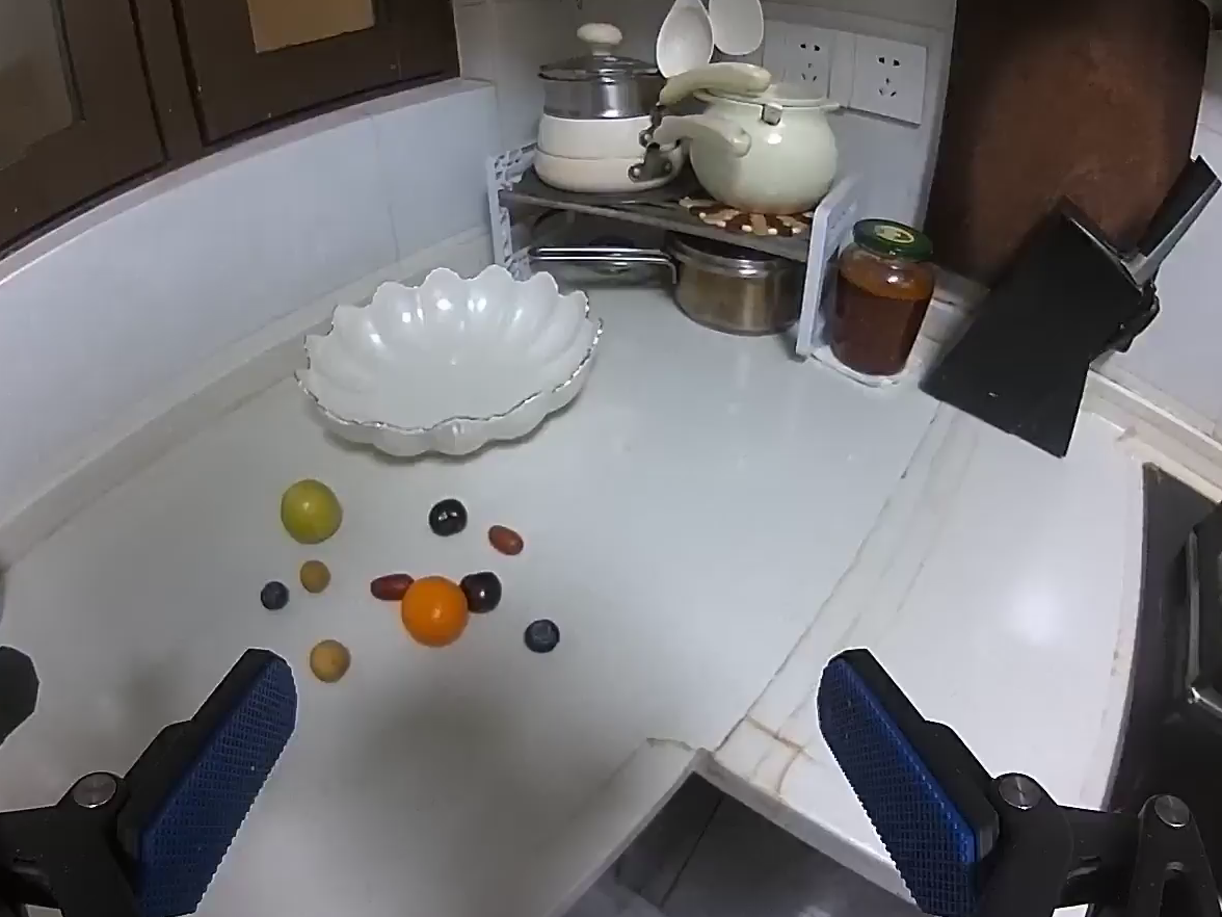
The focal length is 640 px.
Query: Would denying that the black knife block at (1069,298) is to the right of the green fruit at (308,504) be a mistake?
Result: yes
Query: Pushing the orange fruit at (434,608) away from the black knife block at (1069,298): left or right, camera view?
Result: left
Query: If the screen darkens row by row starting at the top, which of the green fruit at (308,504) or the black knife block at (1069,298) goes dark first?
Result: the black knife block
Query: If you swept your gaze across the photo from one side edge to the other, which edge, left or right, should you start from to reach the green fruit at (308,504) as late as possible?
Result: right
